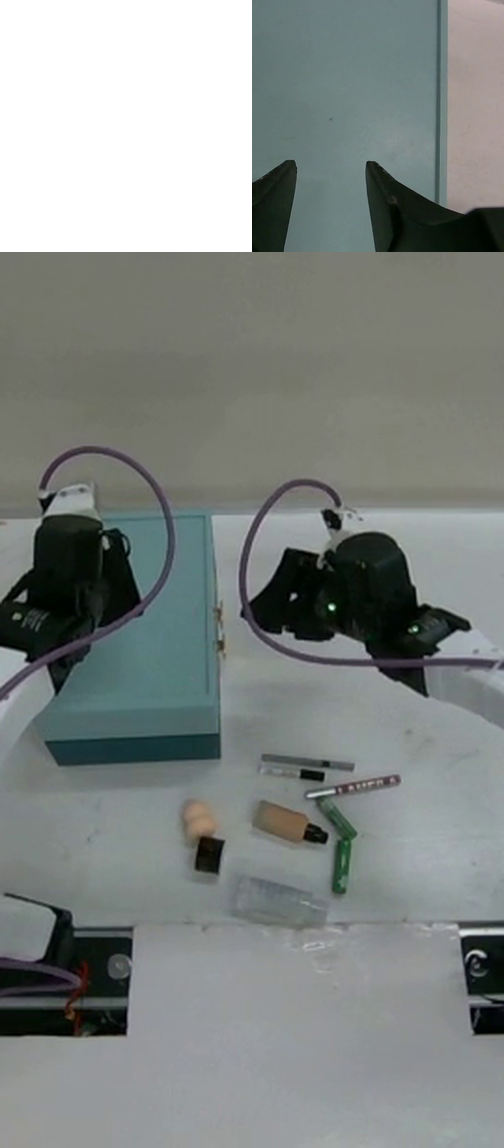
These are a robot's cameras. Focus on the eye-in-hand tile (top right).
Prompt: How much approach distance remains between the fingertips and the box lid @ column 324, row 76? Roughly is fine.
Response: 4 inches.

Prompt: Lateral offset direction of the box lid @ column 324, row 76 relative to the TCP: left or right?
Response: Left.

